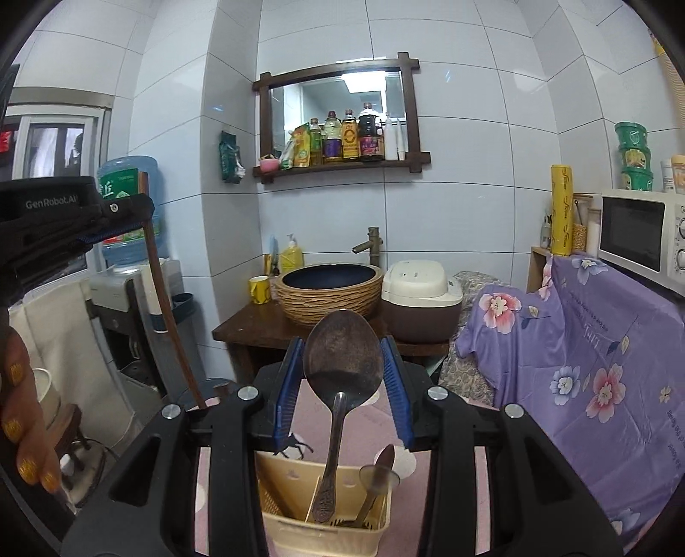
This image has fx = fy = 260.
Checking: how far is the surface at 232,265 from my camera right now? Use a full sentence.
The depth of the surface at 232,265 is 0.998 meters.

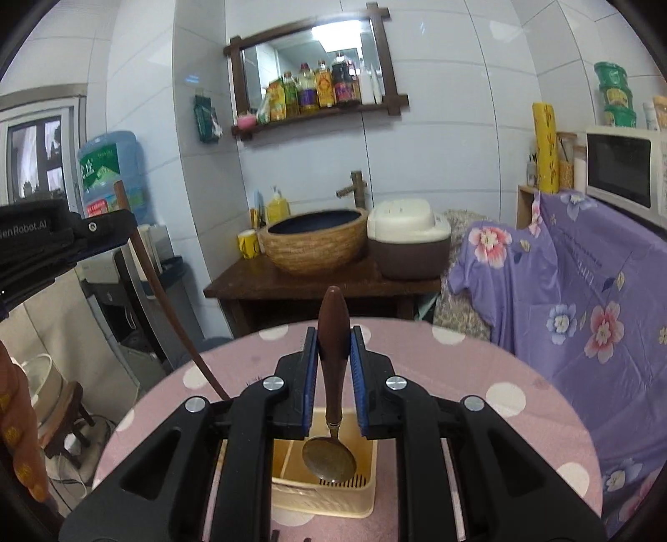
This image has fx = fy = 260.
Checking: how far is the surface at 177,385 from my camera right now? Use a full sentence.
The depth of the surface at 177,385 is 0.407 meters.

